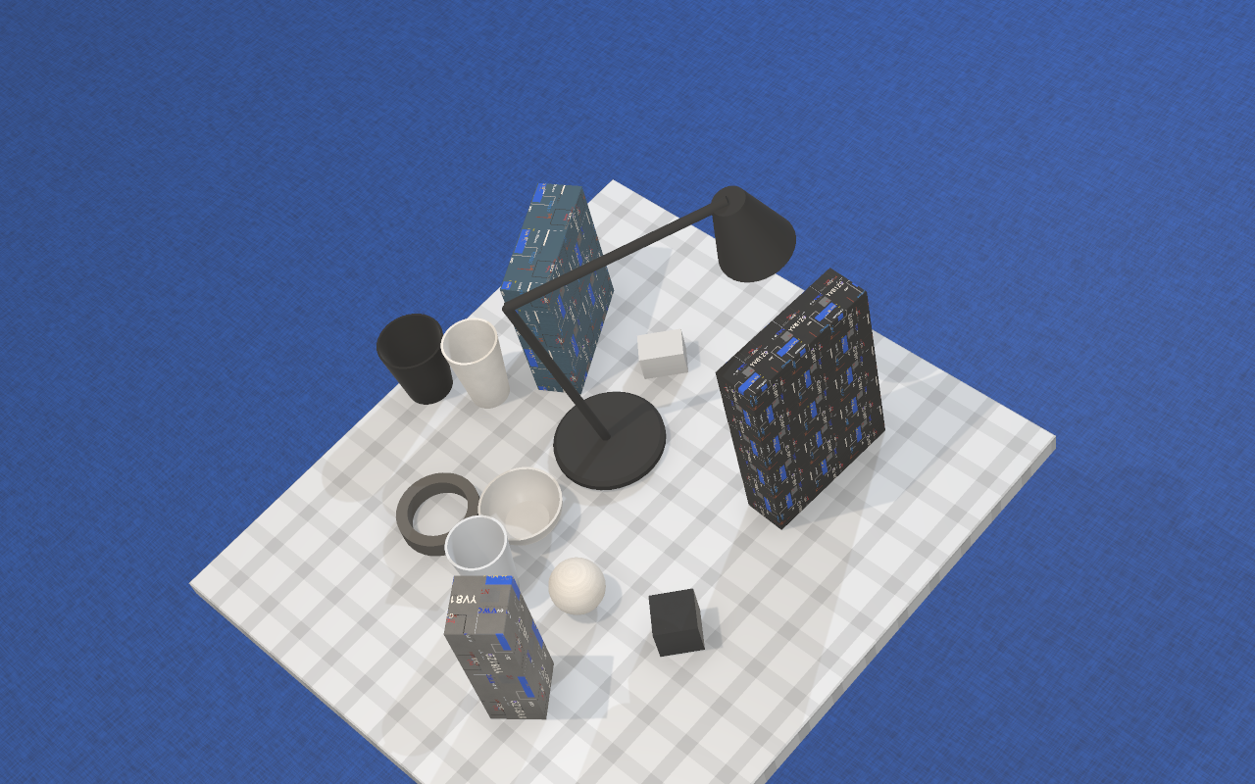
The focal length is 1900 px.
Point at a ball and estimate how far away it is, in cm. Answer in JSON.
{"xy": [577, 586], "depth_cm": 217.4}
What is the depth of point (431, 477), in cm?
234.6
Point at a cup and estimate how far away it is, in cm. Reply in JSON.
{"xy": [480, 548], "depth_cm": 223.7}
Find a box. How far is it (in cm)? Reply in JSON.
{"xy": [499, 647], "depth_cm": 201.3}
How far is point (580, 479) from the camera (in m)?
2.313
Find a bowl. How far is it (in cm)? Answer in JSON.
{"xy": [523, 504], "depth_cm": 232.2}
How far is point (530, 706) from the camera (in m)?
2.127
